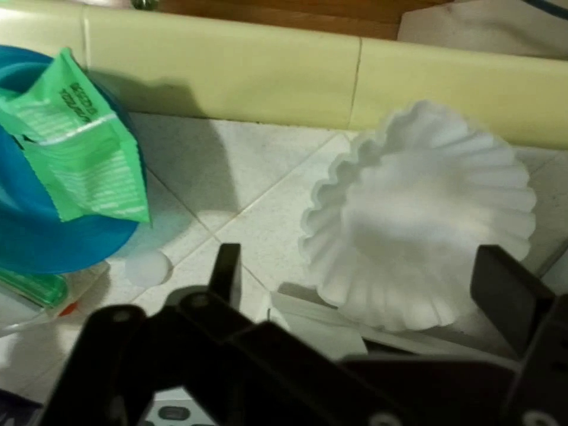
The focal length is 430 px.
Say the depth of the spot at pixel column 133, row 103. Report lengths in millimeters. ~252 mm.
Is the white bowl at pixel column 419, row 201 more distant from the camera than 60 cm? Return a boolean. False
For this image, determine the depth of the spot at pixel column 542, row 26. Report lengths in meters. ~0.595 m.
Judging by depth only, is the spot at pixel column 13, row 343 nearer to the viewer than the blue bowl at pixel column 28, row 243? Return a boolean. False
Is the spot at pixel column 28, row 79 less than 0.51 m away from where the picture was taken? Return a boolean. True
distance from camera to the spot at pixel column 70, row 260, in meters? ~0.246 m.
